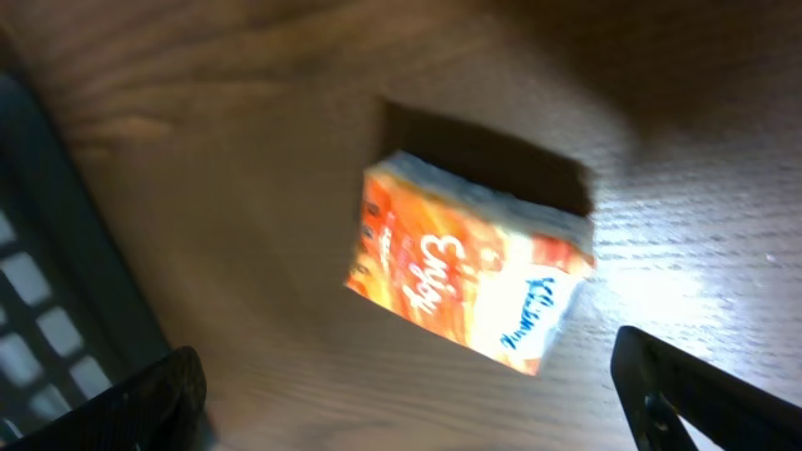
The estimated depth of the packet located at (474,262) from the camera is 113mm.
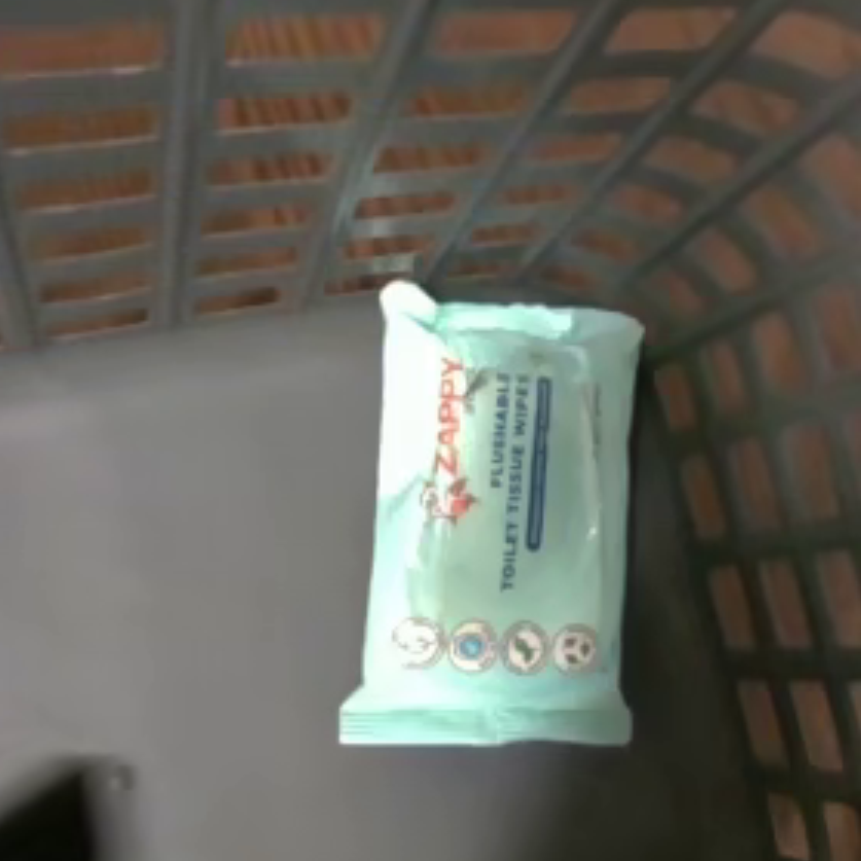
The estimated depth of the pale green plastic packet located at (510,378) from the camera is 291mm.
